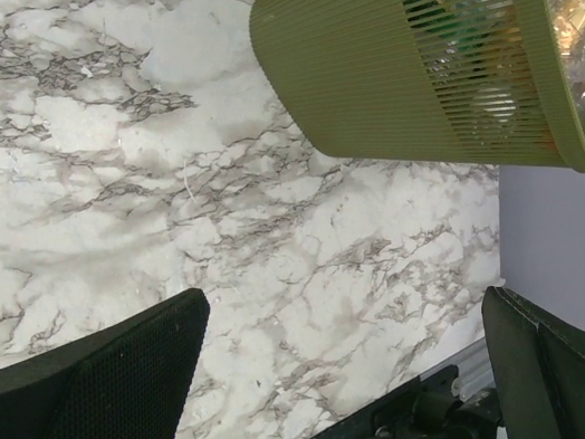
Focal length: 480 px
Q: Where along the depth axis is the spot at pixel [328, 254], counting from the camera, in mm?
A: 567 mm.
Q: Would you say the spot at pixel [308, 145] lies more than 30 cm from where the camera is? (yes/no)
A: Yes.
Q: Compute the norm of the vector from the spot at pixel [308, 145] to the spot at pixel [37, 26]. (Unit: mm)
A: 262 mm.
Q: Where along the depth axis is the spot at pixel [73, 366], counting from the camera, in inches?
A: 4 in.
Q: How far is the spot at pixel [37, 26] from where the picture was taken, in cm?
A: 38 cm.
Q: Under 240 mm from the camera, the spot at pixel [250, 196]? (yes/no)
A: No.
